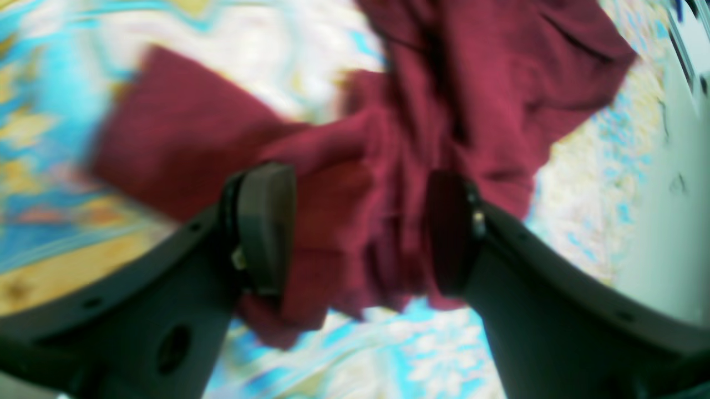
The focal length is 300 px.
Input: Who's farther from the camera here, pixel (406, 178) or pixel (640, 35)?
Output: pixel (640, 35)
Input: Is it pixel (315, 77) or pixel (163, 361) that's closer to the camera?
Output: pixel (163, 361)
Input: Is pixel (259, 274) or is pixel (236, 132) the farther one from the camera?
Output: pixel (236, 132)
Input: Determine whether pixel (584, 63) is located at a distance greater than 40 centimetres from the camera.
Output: no
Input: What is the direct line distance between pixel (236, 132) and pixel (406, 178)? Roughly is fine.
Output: 9 centimetres
